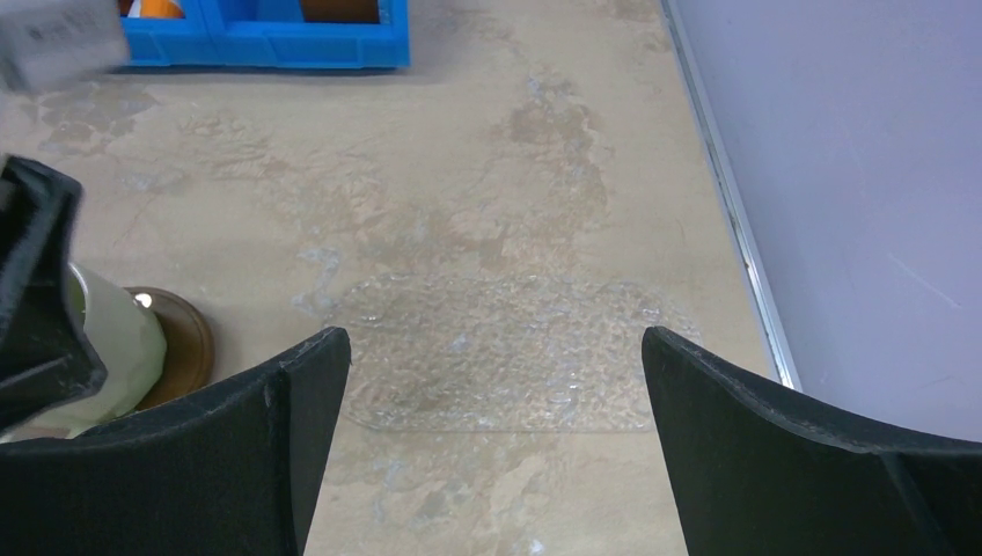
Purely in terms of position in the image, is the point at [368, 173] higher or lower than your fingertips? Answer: Higher
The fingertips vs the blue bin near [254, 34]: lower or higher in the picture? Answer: Lower
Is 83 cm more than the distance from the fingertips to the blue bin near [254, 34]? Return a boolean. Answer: True
